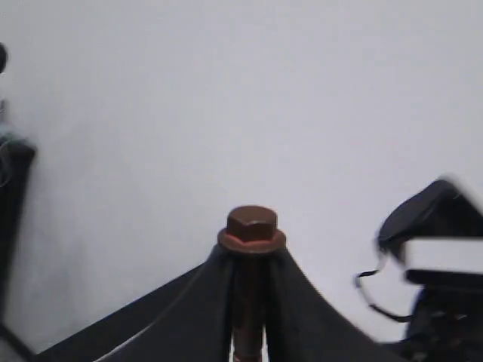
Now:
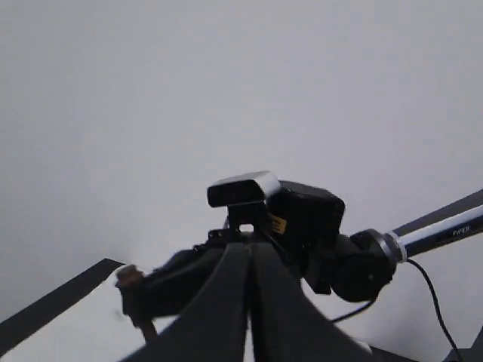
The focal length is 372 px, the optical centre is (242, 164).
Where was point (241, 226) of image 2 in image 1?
moved
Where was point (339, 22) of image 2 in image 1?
out of view
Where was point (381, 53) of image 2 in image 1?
out of view
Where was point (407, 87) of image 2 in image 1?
out of view
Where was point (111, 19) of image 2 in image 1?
out of view
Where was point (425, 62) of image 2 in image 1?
out of view
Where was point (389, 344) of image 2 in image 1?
out of view
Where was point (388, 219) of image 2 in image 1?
out of view
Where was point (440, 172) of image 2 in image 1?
out of view
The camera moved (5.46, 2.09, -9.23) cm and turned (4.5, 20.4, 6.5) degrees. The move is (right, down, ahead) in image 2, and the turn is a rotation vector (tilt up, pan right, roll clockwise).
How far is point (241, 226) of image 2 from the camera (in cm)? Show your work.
In image 1: it moved, so can't triangulate
Depth by eye: about 36.2 cm
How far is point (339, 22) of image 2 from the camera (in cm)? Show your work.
In image 1: out of view, so can't triangulate
Depth by eye: about 62.5 cm
